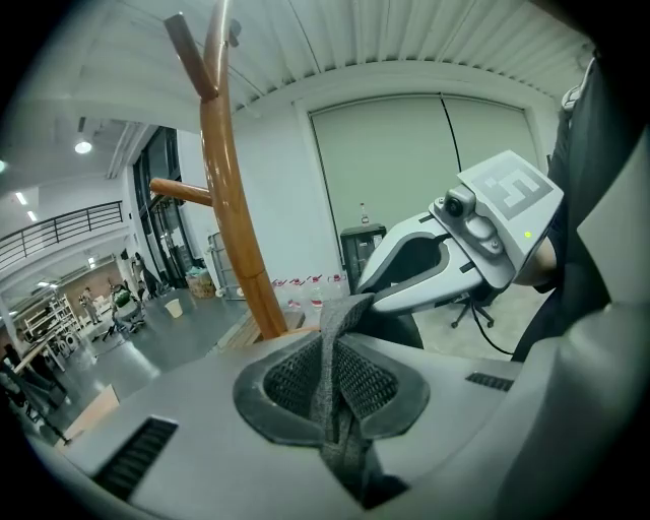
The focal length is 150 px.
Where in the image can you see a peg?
[183,189]

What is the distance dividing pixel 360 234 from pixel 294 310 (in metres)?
1.49

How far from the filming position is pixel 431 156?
4.811 feet

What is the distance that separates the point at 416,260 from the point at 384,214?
1.85 metres

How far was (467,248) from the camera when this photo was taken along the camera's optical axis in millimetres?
105

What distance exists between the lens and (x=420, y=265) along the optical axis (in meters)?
0.16

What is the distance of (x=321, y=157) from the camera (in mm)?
1719

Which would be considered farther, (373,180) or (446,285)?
(373,180)

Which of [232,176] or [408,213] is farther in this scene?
[408,213]

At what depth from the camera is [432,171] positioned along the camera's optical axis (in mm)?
1521

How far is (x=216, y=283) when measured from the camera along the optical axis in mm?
2369

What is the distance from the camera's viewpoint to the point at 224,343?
1422 millimetres

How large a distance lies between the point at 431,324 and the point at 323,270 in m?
1.40

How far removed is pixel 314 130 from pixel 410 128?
120.5 cm

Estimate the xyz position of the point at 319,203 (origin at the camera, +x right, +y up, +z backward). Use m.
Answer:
(-0.071, 0.651, -1.755)

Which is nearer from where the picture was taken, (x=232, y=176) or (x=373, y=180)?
(x=232, y=176)

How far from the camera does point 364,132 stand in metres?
1.52

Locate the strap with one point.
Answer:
(340, 326)

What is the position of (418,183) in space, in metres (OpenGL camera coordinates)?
(1.147, 0.925, -1.603)
